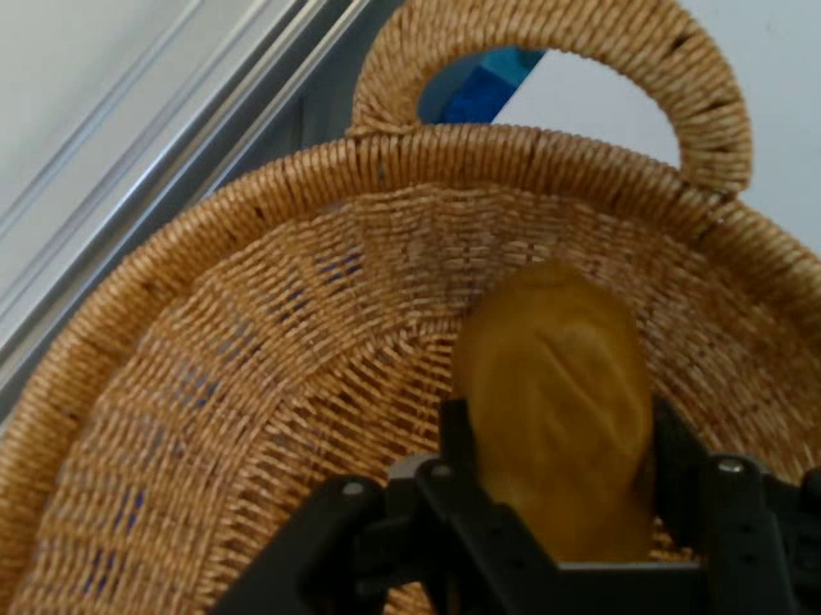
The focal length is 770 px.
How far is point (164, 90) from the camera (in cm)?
37.2
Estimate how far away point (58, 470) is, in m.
0.243
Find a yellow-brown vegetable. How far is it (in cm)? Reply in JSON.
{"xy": [558, 399], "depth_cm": 16.1}
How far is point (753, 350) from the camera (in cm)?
24.0
